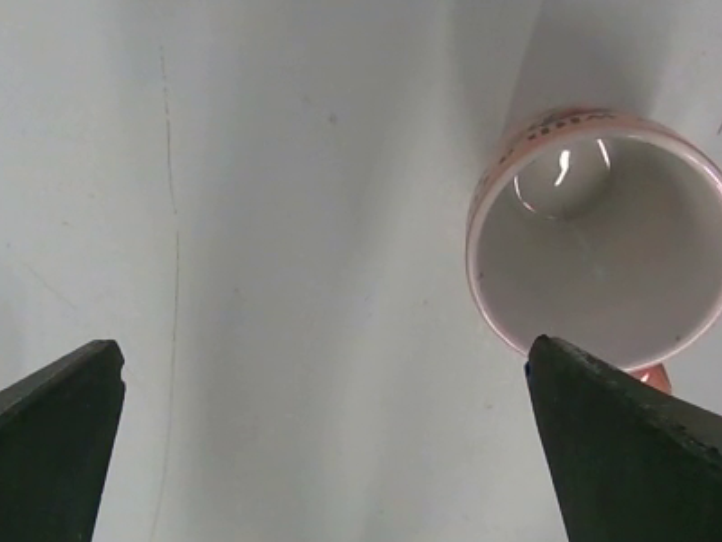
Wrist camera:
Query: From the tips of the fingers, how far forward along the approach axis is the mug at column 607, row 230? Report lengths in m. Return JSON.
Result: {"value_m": 0.079}
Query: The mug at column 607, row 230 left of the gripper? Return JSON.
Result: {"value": false}
